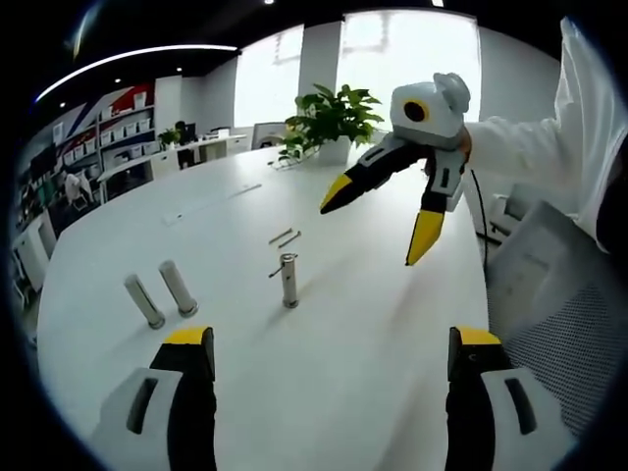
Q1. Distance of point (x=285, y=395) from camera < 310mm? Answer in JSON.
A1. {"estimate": true}

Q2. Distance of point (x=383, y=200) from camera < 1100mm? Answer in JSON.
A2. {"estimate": true}

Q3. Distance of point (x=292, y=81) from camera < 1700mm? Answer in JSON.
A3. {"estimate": false}

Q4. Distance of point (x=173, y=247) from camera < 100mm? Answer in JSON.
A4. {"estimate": false}

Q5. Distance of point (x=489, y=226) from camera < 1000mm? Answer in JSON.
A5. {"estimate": false}

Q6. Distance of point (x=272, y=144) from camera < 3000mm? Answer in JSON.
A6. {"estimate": true}

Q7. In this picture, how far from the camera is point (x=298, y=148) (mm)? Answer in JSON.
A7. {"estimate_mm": 786}

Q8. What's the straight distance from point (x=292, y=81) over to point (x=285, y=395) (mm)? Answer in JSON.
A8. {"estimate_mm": 3616}

